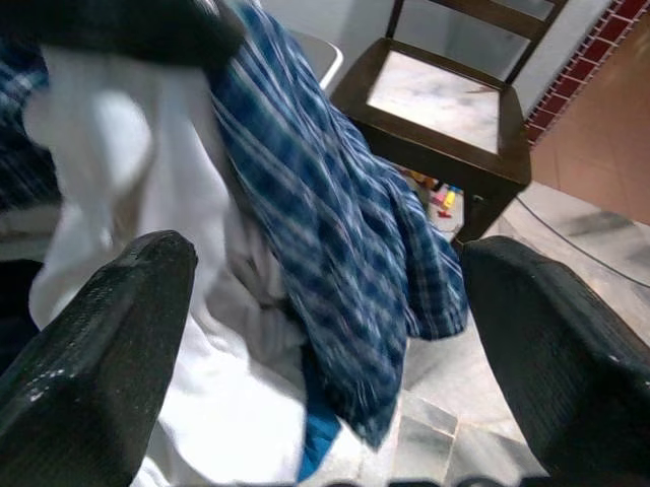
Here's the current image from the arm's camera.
### need distance the point at (x=378, y=470) to the point at (x=491, y=161)
I need it in mm. Number only.
650

### how far away is the point at (x=514, y=181) from the camera in this shot
I need it in mm. Number only.
775

### From where the camera sits, does the point at (x=589, y=260) lie nearer than the point at (x=180, y=306)?
No.

### From the camera, how far is the point at (x=378, y=470), in mm? Number only.
828

### Along the viewing direction, how far away is the point at (x=533, y=67), in mm? Number only.
1061

### For the log: distance between the point at (x=514, y=181) and the point at (x=89, y=287), in mm? Number only.
817

### Does the point at (x=491, y=161) sit beyond the 390 mm mark from the camera?
Yes.

